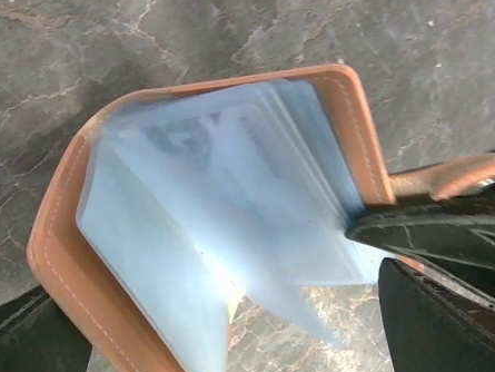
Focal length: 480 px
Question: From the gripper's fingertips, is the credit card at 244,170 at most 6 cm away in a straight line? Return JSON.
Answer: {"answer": true}

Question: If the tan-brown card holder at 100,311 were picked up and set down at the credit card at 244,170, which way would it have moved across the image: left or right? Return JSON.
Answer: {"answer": "right"}

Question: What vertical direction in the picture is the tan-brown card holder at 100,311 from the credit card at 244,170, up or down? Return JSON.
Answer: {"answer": "down"}

